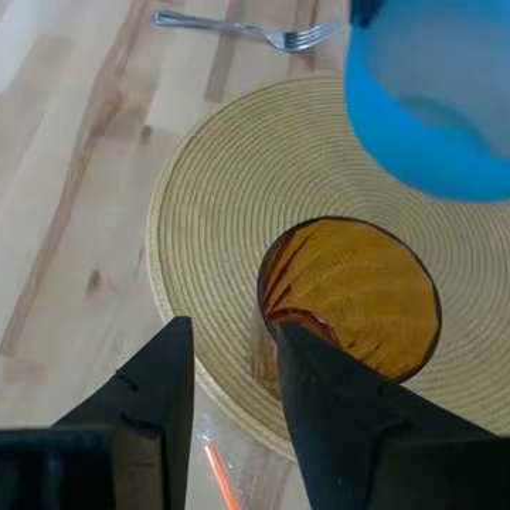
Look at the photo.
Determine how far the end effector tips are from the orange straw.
approx 24.7 centimeters

